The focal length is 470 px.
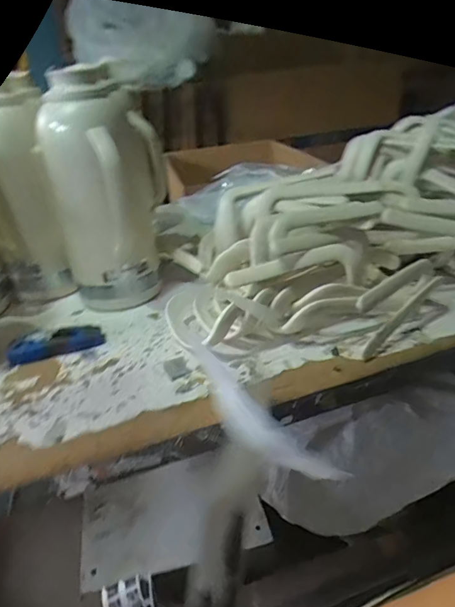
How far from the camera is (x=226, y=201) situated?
0.726m

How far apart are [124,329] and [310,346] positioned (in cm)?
29.5

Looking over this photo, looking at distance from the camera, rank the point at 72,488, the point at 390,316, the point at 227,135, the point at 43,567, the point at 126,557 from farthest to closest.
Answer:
1. the point at 227,135
2. the point at 43,567
3. the point at 126,557
4. the point at 390,316
5. the point at 72,488

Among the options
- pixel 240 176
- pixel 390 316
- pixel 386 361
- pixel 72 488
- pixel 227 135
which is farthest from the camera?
pixel 227 135

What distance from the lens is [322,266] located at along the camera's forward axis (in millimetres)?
656

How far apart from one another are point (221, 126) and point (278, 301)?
5.926 ft

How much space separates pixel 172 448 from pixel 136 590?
0.449 meters

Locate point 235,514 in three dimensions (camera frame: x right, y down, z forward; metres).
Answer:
(0.009, 0.245, 0.540)

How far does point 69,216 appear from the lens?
749 mm

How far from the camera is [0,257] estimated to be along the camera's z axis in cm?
82.4

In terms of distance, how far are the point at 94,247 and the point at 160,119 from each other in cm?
172.0

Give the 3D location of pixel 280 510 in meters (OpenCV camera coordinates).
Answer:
(0.091, 0.353, 0.792)

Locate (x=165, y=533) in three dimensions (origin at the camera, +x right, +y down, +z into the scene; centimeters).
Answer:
(-13.4, 49.4, 100.2)

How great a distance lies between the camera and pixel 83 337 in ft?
2.375

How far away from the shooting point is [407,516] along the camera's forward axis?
971mm

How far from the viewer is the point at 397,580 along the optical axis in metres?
0.865

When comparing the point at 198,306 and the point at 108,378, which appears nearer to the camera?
the point at 108,378

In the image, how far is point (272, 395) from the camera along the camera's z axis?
0.579 metres

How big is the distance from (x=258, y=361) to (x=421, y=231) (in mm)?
330

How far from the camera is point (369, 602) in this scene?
33.29 inches

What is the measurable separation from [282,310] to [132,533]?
0.622 meters

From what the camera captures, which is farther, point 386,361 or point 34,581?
point 34,581

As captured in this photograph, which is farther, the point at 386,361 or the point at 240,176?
the point at 240,176
